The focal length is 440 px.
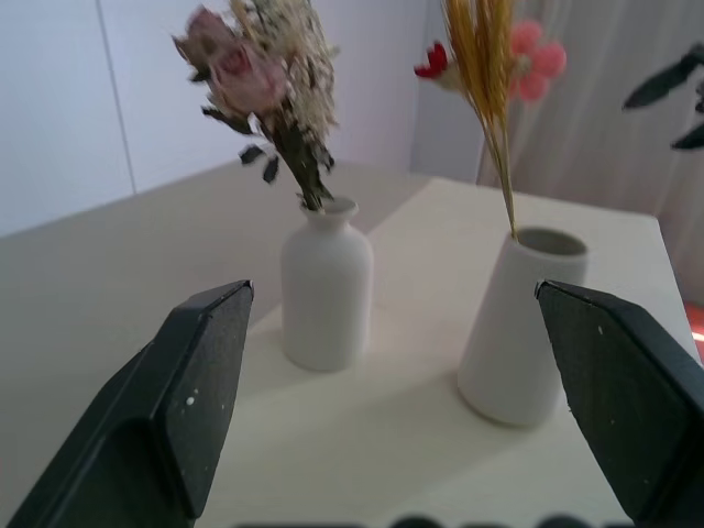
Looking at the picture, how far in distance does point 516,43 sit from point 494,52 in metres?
0.025

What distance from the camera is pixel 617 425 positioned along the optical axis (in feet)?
0.243

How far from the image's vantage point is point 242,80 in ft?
0.804

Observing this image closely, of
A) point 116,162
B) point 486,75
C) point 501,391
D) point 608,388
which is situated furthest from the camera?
point 116,162

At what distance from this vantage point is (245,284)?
98 millimetres

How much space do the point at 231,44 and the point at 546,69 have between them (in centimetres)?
18.9

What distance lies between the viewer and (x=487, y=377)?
0.320m

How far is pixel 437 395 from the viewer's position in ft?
1.180

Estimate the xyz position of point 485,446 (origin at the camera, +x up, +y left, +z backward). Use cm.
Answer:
(-13.2, -9.8, -31.7)

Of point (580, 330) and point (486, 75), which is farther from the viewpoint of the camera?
point (486, 75)

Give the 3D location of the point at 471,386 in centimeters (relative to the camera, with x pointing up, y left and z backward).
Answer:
(-9.2, -9.2, -33.5)

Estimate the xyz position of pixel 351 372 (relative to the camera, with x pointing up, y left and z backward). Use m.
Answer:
(-0.093, 0.001, -0.382)

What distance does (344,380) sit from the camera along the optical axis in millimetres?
374

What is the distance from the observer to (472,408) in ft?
1.141

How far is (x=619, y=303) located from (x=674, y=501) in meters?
0.031

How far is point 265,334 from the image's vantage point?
422 millimetres

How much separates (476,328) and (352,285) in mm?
102

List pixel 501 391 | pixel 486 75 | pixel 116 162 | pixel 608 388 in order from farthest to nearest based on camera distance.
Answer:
pixel 116 162
pixel 501 391
pixel 486 75
pixel 608 388

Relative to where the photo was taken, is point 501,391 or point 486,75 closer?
point 486,75

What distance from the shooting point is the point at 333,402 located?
35.1 centimetres

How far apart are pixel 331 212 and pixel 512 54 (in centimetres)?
17.1

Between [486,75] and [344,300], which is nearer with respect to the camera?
[486,75]

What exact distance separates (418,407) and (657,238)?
58.3 cm
